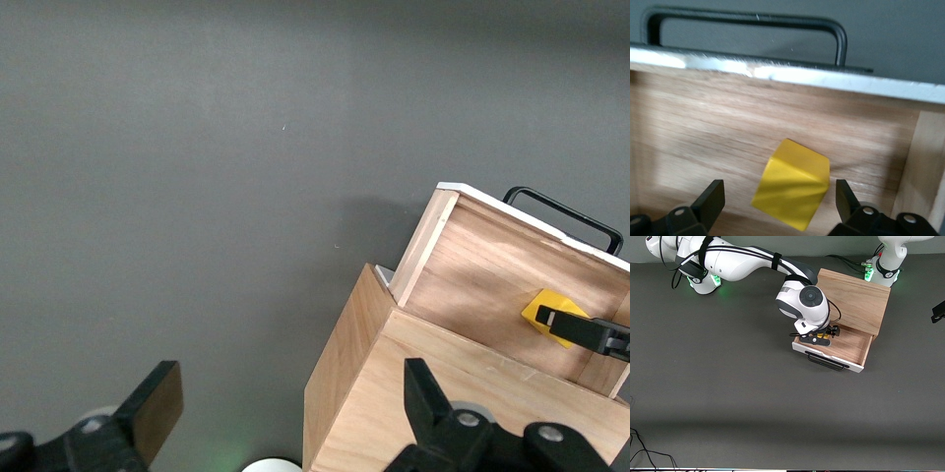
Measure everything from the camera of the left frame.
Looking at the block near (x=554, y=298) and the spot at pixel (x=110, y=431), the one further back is the block near (x=554, y=298).
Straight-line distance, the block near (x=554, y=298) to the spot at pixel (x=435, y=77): 36.2 centimeters.
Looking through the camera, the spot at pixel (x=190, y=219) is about 61.7 centimeters away.
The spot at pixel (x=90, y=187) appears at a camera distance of 60.3 centimeters.
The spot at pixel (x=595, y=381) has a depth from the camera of 51.8 centimeters.
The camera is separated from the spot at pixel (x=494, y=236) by 50.3 centimeters.
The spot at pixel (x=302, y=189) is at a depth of 61.0 centimeters.
